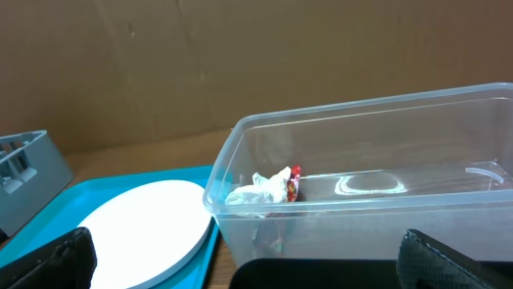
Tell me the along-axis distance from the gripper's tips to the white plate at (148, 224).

Around 0.253 meters to go.

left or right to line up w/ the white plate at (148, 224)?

Hmm, left.

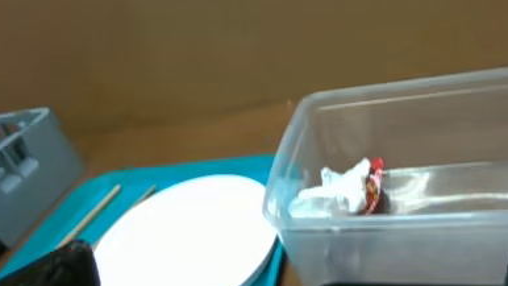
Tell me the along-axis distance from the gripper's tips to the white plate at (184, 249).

Around 0.248 meters to go.

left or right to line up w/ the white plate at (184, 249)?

Hmm, left.

